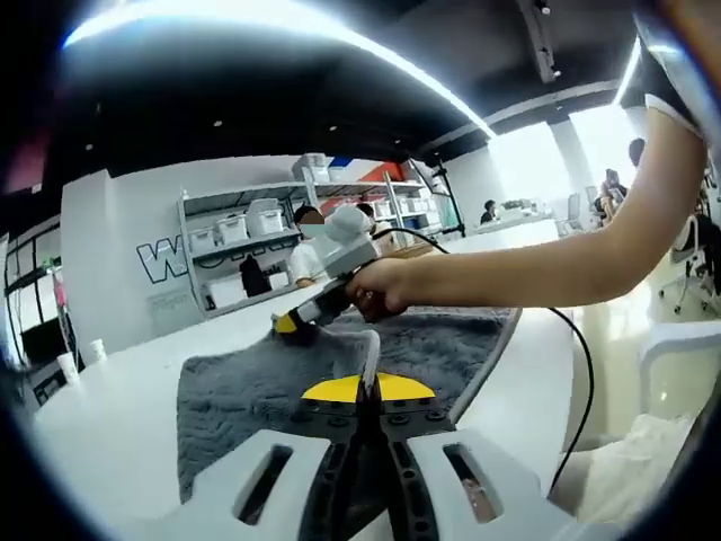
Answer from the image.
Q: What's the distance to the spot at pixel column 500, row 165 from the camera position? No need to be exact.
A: 14 ft
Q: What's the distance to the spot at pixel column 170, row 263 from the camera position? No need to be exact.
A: 6 ft
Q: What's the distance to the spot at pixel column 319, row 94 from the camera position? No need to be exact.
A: 7 ft
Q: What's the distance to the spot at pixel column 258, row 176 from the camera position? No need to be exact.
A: 9 ft
